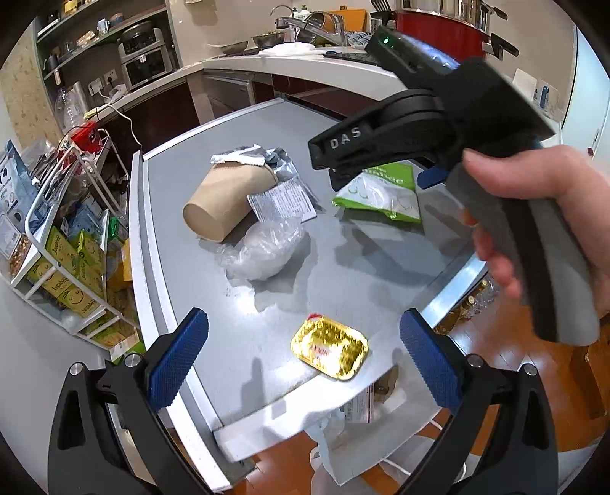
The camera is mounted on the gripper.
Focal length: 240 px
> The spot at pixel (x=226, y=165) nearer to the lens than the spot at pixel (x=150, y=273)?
no
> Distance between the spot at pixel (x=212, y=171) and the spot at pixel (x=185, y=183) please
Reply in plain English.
Around 3.9 in.
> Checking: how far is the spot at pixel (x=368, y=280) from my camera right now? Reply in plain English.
It's roughly 7.6 in from the lens.
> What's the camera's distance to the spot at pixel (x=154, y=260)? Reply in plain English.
I'd say 8.9 in.
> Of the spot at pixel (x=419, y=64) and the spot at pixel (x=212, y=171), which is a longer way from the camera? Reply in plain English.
That's the spot at pixel (x=212, y=171).
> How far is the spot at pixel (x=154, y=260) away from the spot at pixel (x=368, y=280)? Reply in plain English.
Estimated: 8.8 in.
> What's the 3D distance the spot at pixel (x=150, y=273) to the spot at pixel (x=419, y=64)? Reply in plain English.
Around 10.9 in.
